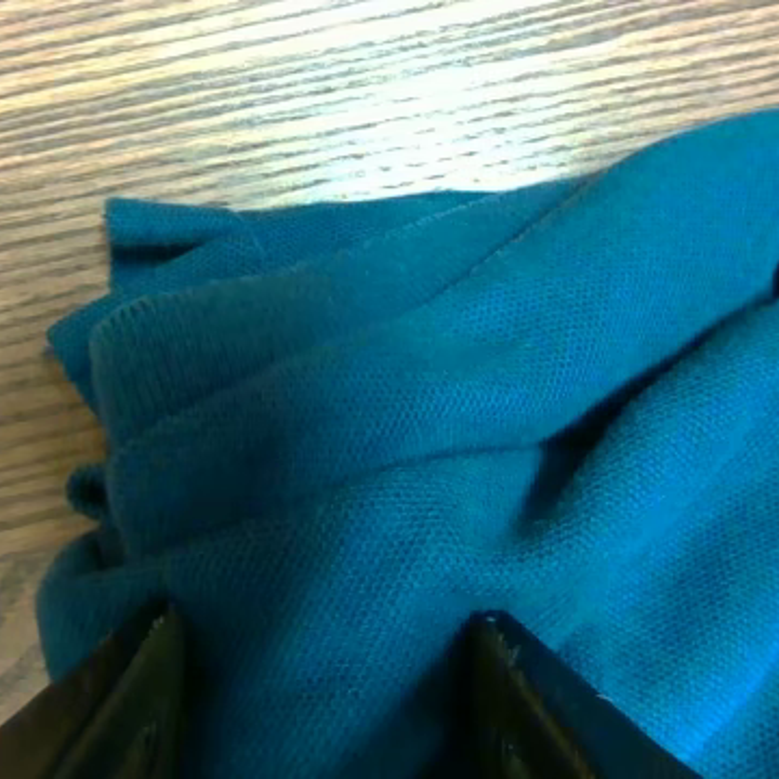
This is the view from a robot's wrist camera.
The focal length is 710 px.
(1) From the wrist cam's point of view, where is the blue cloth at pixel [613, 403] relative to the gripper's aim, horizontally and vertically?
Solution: right: 4.6 centimeters and up: 2.1 centimeters
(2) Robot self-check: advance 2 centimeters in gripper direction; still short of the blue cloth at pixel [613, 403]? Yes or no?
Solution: yes
